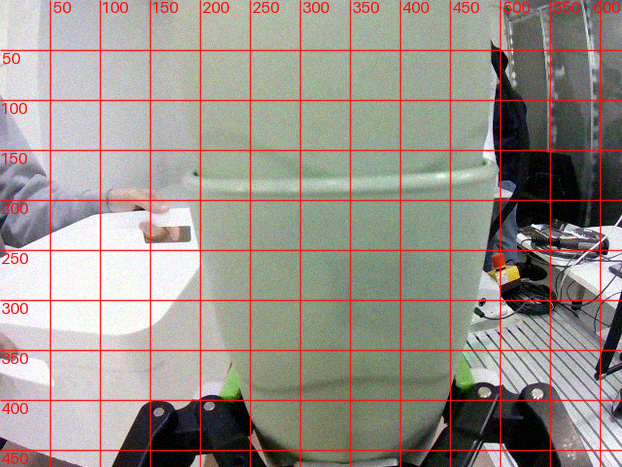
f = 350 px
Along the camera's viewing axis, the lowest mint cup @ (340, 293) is 6.9 cm out.
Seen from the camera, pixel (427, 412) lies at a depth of 8.9 cm.
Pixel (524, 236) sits 100.3 cm from the camera.
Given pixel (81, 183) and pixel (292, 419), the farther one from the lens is pixel (81, 183).
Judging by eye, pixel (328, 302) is 7.0 cm from the camera.
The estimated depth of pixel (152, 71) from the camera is 278.0 cm.
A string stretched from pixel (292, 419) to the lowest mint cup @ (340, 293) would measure 4.3 cm.
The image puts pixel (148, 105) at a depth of 277.9 cm.
